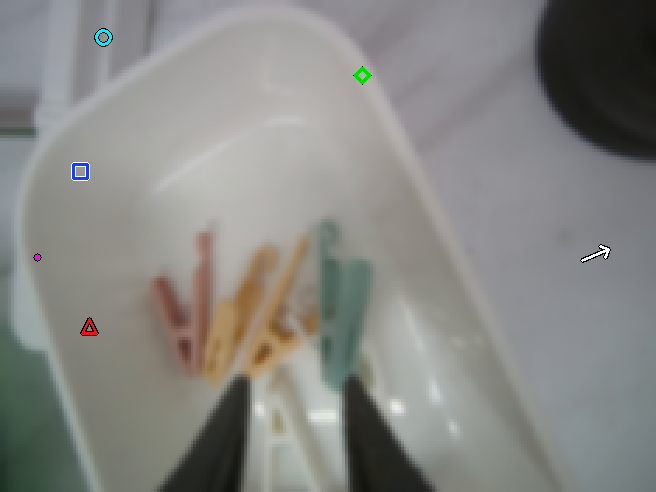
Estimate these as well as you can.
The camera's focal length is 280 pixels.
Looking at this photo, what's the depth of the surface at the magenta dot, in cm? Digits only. 10.6
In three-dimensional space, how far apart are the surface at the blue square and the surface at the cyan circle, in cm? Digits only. 8.0
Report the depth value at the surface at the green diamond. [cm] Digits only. 9.6
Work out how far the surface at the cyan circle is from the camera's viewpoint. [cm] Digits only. 13.7
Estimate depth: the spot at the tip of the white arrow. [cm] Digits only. 15.9
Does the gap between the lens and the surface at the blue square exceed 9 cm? Yes.
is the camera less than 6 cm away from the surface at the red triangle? No.
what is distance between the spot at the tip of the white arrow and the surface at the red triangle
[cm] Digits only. 25.8
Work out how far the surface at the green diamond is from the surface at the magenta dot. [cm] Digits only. 15.2
